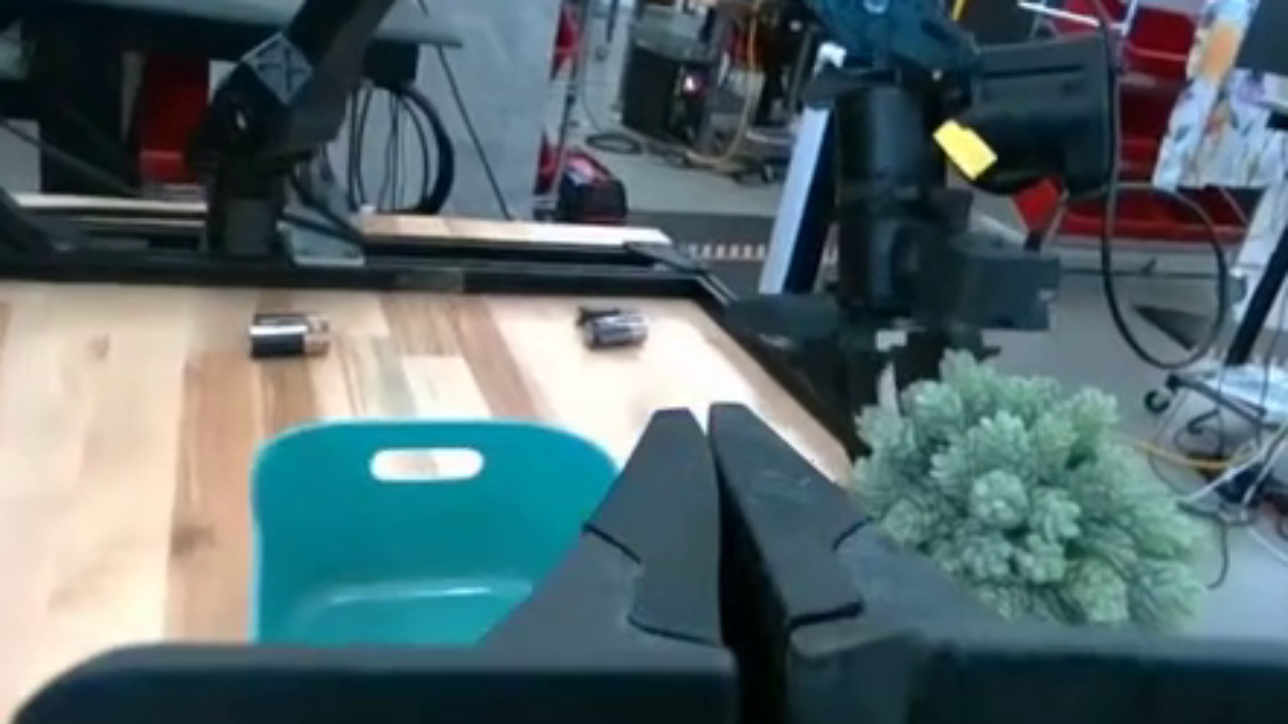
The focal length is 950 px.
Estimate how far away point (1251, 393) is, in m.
2.811
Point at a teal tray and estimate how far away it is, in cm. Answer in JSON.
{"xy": [399, 562], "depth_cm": 41.1}
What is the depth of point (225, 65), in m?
1.041
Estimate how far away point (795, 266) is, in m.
2.805
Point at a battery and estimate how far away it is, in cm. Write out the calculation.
Pixel: (283, 332)
Opposite edges: (251, 337), (329, 337)
Size in the image = 329 - 251 = 78 px
Actual size ~ 4.8 cm
Distance = focal length * actual size / size in the image = 950 * 4.8 / 78 = 58.5 cm
